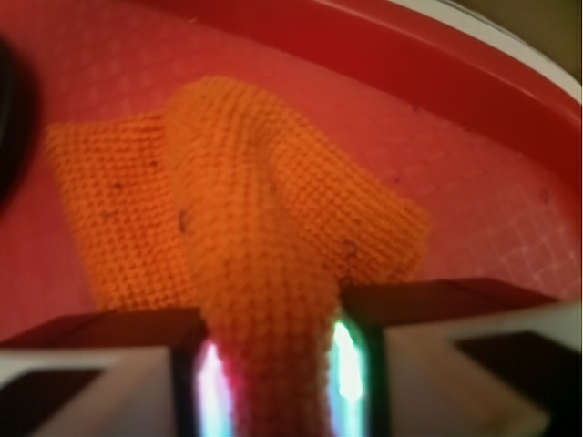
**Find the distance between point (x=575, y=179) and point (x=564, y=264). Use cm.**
My estimate is 2.7 centimeters.

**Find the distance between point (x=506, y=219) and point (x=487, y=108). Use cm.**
My estimate is 3.3 centimeters.

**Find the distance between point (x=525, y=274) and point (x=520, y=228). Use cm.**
My estimate is 1.4 centimeters.

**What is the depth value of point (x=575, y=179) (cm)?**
It's about 8.4 centimeters away.

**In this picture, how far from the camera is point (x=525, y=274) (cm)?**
Looks like 8.2 centimeters.

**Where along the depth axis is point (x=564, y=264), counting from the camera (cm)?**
Roughly 8.2 centimeters from the viewpoint.

